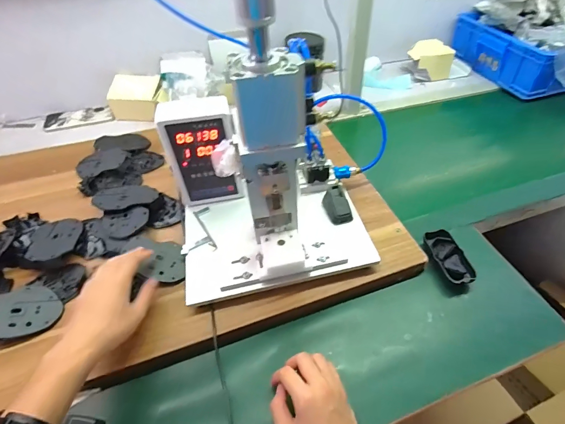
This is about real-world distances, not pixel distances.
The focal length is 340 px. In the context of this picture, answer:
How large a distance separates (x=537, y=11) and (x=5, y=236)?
140.3cm

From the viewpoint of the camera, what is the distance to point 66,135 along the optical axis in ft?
3.28

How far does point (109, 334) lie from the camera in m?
0.43

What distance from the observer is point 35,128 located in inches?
38.73

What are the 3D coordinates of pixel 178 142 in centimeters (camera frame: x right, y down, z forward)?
(-16.4, -11.0, 55.7)

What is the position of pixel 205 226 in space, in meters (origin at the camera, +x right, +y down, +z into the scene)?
(-0.133, 0.026, 0.611)

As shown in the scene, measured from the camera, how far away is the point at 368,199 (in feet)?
2.21

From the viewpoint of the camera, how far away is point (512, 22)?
0.97 metres

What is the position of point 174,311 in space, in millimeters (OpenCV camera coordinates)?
(-157, 147, 517)

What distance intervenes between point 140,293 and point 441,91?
103.7 cm

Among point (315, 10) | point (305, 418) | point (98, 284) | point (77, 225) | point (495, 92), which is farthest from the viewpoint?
point (495, 92)

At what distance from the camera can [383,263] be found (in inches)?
21.94

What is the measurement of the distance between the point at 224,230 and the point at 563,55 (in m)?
1.01

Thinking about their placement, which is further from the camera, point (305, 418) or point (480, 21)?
point (480, 21)

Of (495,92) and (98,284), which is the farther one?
(495,92)

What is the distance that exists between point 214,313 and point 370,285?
251 mm

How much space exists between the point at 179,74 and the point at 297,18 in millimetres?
365

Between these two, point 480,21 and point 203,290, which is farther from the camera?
point 480,21

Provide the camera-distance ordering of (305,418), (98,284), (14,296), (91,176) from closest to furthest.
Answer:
(305,418) → (98,284) → (14,296) → (91,176)

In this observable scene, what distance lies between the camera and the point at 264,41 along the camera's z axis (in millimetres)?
313

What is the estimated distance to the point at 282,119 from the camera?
341 mm

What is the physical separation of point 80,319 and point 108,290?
44mm

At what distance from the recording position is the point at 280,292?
542mm
